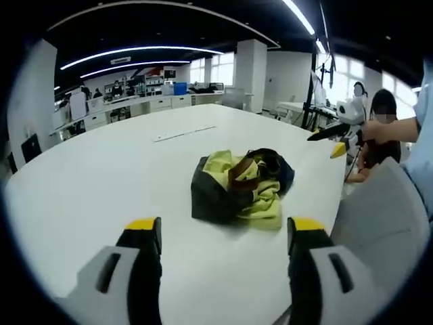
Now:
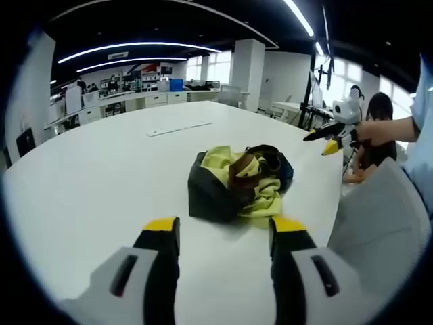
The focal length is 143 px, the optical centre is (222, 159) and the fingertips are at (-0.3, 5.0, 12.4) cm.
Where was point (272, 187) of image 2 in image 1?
[272, 190]
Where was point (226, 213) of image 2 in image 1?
[225, 215]
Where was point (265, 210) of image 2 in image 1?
[264, 211]
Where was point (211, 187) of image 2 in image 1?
[212, 191]
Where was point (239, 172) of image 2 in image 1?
[239, 176]
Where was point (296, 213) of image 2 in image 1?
[297, 214]
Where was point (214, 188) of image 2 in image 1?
[215, 191]
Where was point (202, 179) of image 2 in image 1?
[204, 183]
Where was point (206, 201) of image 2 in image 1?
[207, 204]
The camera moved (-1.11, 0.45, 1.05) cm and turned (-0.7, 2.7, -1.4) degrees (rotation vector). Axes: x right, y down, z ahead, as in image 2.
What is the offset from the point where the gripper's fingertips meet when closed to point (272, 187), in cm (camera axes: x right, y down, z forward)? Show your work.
In image 1: (272, 190)
Lens distortion: small
Corrected for the turn = (272, 190) rotated by (0.7, -2.7, 1.4) degrees = (264, 189)
Shift in x = 264 - 272 = -8 px, too small to triangulate
Estimated depth ≈ 23.1 cm
Right of the camera ≈ 8.6 cm
Down from the camera ≈ 4.9 cm
Offset = (right, down, depth) - fingertips = (8.6, 4.9, 23.1) - (-0.3, 5.0, 12.4) = (8.9, -0.1, 10.7) cm
Between the fingers? no
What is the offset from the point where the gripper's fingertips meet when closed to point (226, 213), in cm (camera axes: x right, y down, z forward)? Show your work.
In image 1: (225, 215)
Lens distortion: small
Corrected for the turn = (225, 215) rotated by (0.7, -2.7, 1.4) degrees = (217, 213)
Shift in x = 217 - 226 = -9 px, too small to triangulate
Estimated depth ≈ 19.2 cm
Right of the camera ≈ 0.5 cm
Down from the camera ≈ 7.7 cm
Offset = (right, down, depth) - fingertips = (0.5, 7.7, 19.2) - (-0.3, 5.0, 12.4) = (0.8, 2.7, 6.8) cm
Between the fingers? no
